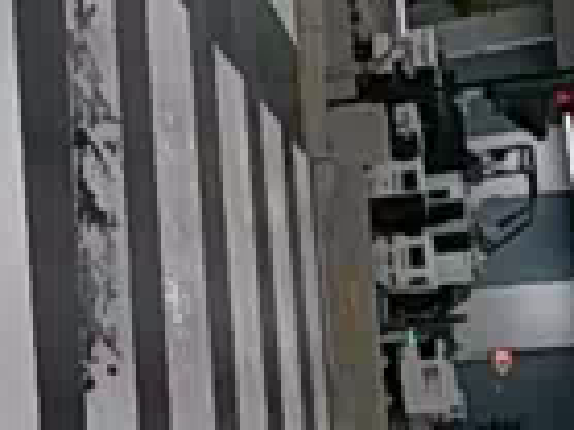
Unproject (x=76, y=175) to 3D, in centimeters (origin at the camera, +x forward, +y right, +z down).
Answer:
(258.9, -61.7, -11.8)

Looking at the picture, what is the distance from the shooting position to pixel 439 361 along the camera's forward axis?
940.6cm

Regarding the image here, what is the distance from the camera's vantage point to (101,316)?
8.679 ft

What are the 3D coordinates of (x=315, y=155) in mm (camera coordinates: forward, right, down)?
(6837, 174, -430)

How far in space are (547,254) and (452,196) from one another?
229.33 inches

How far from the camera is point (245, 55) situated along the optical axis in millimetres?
5082

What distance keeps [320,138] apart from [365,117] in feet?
1.310

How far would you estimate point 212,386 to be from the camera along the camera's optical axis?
367.5 centimetres

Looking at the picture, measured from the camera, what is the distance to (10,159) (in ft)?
2.024

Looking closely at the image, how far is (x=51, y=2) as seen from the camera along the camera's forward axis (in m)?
2.569

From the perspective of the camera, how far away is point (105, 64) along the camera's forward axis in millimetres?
2939

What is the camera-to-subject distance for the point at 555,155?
15392 millimetres

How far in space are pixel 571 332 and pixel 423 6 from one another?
18.918ft

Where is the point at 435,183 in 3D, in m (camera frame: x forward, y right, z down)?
(10.184, 1.506, -0.309)

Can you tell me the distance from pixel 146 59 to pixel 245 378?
164.6 cm

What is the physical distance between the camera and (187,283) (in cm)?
354.5
